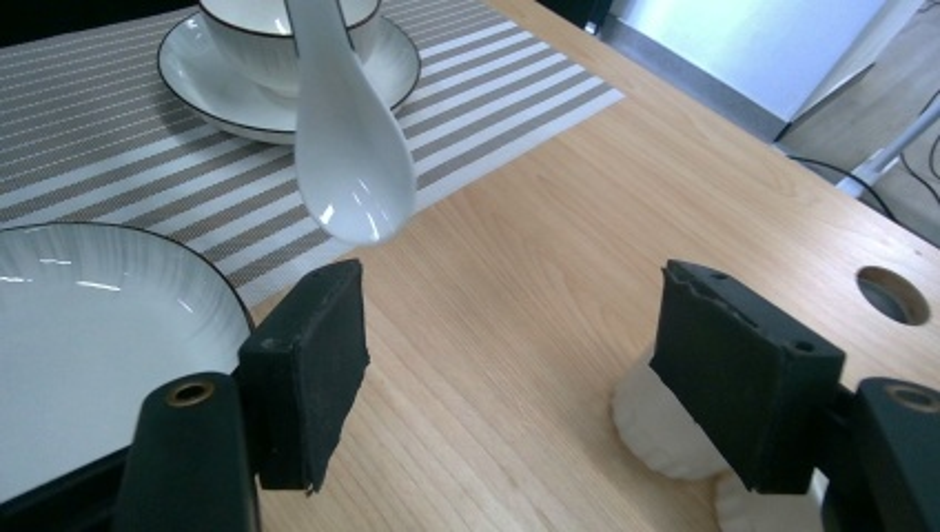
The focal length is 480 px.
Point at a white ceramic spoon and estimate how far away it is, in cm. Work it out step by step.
Location: (351, 149)
Edge pixels: (348, 37), (359, 243)
Span in pixels = sqrt((359 - 348)^2 + (243 - 37)^2) = 206 px
True span: about 6.9 cm
Depth = focal length * true span / span in pixels = 480 * 6.9 / 206 = 16.1 cm
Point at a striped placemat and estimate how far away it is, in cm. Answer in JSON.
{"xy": [111, 158], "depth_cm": 30.2}
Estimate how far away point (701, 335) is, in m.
0.086
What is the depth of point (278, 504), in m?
0.203
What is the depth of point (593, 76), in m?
0.448
